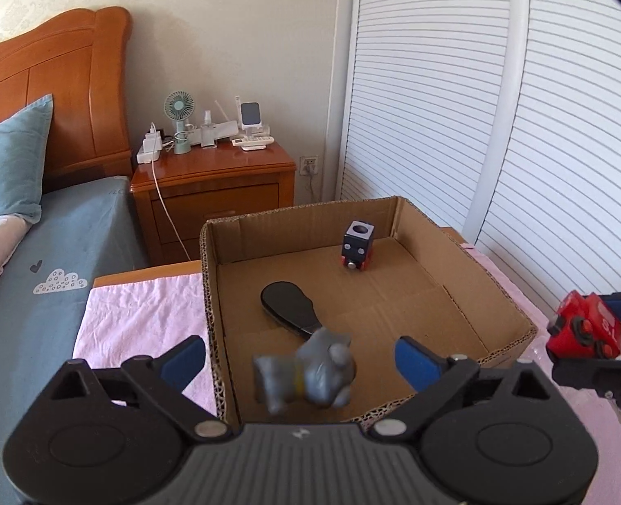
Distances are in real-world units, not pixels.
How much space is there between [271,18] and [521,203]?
3.423 feet

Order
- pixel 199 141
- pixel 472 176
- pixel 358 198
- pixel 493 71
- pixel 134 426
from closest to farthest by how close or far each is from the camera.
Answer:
pixel 134 426, pixel 493 71, pixel 472 176, pixel 199 141, pixel 358 198

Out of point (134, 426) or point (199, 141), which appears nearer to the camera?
point (134, 426)

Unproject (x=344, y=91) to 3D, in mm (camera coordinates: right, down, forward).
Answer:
(146, -673, 1142)

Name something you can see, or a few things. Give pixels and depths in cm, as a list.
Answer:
- dark cube-shaped toy engine (357, 247): 32.6 cm
- black oval case (290, 311): 27.3 cm
- grey toy cat (306, 377): 19.5 cm
- cardboard box (505, 297): 23.5 cm
- pink cloth (140, 311): 29.2 cm

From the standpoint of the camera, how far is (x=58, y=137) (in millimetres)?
673

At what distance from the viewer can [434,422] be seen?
6.1 cm

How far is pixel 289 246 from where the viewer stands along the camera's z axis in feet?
1.214

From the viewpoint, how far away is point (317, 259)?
14.54 inches

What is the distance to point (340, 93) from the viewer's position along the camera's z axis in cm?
115.0

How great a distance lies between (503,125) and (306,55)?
85.0 cm

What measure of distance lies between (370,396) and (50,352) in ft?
1.464

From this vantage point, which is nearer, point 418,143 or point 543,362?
point 543,362

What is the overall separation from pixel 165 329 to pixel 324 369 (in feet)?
0.588

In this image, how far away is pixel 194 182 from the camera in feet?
2.517

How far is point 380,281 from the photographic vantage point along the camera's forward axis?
1.116 feet

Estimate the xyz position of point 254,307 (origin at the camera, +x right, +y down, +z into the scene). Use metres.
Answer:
(-0.055, 0.055, 0.297)

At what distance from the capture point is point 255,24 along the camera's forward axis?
2.922 ft
